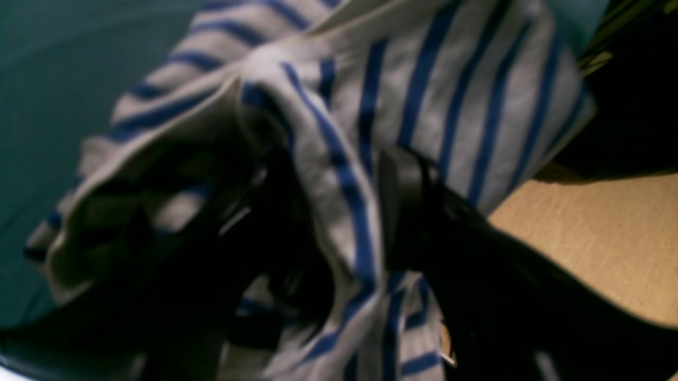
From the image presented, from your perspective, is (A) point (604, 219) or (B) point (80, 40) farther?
(A) point (604, 219)

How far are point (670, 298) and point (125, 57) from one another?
5.801 ft

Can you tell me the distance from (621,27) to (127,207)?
3.223 ft

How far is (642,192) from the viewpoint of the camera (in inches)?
45.49

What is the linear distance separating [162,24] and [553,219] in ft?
4.292

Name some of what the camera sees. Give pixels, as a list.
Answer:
- T-shirt [339,211]

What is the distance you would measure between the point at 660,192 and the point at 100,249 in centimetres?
175.5

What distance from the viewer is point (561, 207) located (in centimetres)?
110.4

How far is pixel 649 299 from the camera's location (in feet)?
3.581

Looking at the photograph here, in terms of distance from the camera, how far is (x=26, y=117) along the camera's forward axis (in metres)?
0.169

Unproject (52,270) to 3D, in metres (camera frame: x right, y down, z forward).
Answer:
(-0.106, 0.028, 0.102)

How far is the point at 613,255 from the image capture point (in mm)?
1102

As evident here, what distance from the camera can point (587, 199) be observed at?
1124 millimetres

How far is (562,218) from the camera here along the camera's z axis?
109.8cm

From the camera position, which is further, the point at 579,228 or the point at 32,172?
the point at 579,228

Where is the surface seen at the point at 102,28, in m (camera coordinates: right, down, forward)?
(-0.154, -0.105, 0.180)

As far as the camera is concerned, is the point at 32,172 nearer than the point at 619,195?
Yes

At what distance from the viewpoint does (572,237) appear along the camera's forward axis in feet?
3.581
